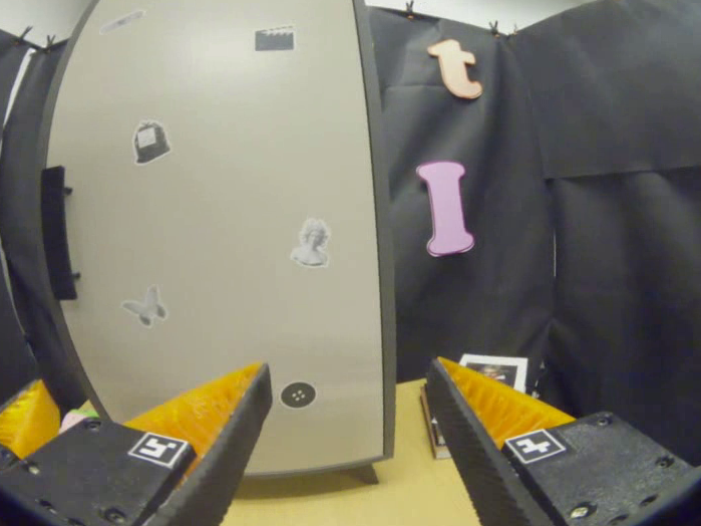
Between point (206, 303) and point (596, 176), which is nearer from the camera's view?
point (206, 303)

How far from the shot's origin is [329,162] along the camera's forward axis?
0.302 meters

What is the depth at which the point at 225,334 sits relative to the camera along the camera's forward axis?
11.40 inches

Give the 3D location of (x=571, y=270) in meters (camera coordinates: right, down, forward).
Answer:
(0.752, 0.042, 0.926)

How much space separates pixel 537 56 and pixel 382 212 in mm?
1138

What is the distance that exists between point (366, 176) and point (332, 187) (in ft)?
0.126

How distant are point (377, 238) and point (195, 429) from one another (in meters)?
0.270

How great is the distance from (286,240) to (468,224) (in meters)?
0.776

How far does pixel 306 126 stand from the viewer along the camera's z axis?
29.1cm

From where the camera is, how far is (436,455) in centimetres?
47.9

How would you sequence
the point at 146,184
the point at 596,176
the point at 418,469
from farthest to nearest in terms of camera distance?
the point at 596,176 → the point at 418,469 → the point at 146,184

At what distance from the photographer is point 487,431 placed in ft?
0.288

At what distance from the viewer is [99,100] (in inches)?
8.58

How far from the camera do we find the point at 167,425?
0.085m

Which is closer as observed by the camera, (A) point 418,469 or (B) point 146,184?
(B) point 146,184

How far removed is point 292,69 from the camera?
0.909 ft

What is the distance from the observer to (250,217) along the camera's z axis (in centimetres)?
28.6

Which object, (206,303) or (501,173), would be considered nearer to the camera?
(206,303)

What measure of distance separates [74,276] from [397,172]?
0.843 meters

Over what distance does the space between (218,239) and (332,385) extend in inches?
8.19

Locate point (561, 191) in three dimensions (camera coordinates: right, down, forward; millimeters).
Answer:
(721, -263, 915)

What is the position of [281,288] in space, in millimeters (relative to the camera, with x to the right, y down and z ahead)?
(-65, 28, 302)

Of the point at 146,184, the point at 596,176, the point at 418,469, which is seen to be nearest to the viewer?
the point at 146,184
